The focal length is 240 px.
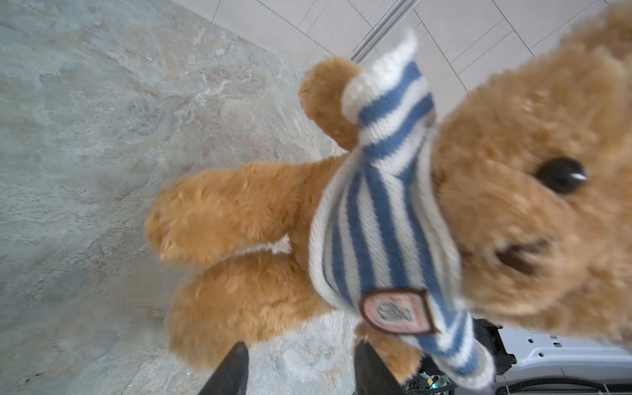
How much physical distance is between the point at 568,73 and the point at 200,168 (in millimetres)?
346

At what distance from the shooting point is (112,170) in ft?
0.820

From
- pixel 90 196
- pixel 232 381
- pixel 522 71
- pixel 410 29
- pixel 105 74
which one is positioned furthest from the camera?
pixel 410 29

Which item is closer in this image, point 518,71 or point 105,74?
point 518,71

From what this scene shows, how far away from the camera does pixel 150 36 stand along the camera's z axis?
0.384m

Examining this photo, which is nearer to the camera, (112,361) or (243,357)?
(243,357)

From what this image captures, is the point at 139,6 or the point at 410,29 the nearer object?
the point at 139,6

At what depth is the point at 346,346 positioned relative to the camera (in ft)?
1.208

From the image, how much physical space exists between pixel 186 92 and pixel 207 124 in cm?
5.9

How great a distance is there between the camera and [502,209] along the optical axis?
0.081 m

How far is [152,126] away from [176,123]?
1.38 inches

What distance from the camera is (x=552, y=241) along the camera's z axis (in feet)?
0.249

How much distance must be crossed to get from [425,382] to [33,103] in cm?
67.2

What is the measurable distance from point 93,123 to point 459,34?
2.747 feet

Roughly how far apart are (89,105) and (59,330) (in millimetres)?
225

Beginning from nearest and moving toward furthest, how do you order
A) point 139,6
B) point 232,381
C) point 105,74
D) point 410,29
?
point 232,381 → point 105,74 → point 139,6 → point 410,29

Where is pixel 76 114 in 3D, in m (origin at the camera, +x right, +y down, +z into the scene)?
(-0.259, -0.084, 0.250)

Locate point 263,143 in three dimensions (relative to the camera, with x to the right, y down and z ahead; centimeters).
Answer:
(-10.2, -9.3, 45.9)

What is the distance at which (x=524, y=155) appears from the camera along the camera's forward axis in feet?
0.278

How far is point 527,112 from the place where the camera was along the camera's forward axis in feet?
0.283

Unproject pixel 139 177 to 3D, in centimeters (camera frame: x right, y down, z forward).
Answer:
(-20.3, -2.2, 26.7)

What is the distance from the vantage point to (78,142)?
239 millimetres

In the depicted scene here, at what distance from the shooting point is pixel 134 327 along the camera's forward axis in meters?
0.200
